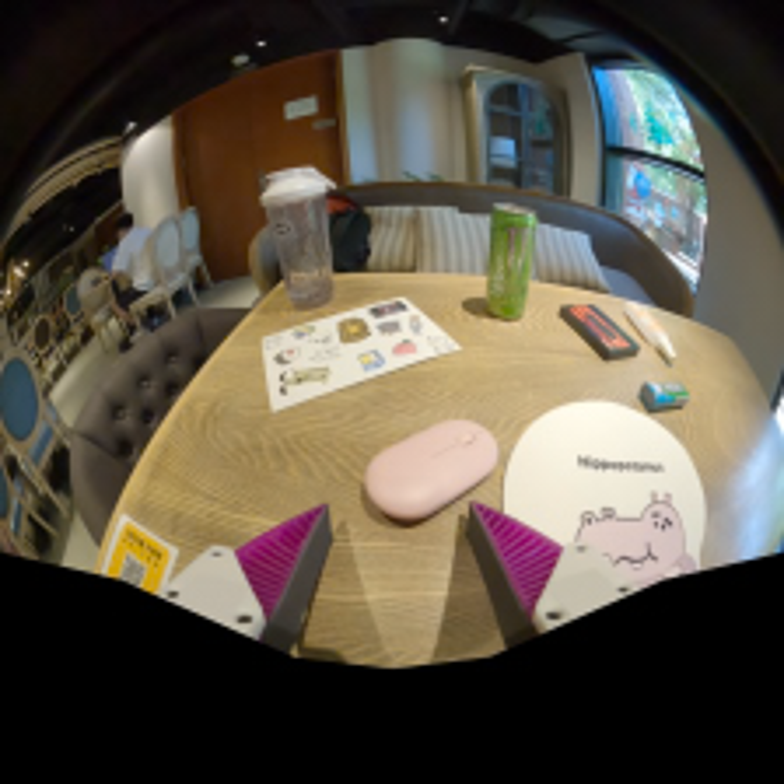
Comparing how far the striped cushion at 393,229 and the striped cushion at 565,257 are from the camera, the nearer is the striped cushion at 565,257.
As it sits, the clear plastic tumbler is 8 inches tall.
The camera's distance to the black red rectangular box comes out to 14 inches.
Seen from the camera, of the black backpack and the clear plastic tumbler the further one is the black backpack.
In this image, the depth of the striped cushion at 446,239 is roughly 41 inches.
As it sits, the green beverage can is 6 inches tall.
